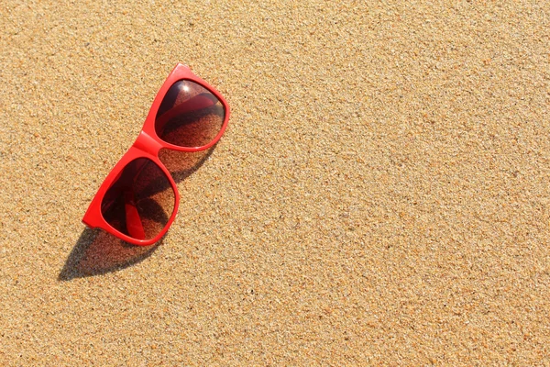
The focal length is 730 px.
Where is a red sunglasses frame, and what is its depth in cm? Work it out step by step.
Position in the image: (150, 153)
Edge pixels: (106, 230), (198, 78)
Apparent span = √((198 − 106)² + (230 − 78)²) = 178 px
Actual span ≈ 13.7 cm
Distance from the camera = focal length × actual span / apparent span = 730 × 13.7 / 178 = 56.2 cm
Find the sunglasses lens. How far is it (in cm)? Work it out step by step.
Position in the image: (139, 200)
Edge pixels: (129, 236), (151, 161)
Apparent span = √((151 − 129)² + (236 − 161)²) = 78 px
Actual span ≈ 6.1 cm
Distance from the camera = focal length × actual span / apparent span = 730 × 6.1 / 78 = 57.1 cm
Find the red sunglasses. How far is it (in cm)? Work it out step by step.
Position in the image: (141, 166)
Edge pixels: (114, 234), (203, 82)
Apparent span = √((203 − 114)² + (234 − 82)²) = 176 px
Actual span ≈ 13.8 cm
Distance from the camera = focal length × actual span / apparent span = 730 × 13.8 / 176 = 57.2 cm
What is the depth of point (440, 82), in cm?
58.6
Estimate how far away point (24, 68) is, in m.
0.60
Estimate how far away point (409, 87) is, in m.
0.58
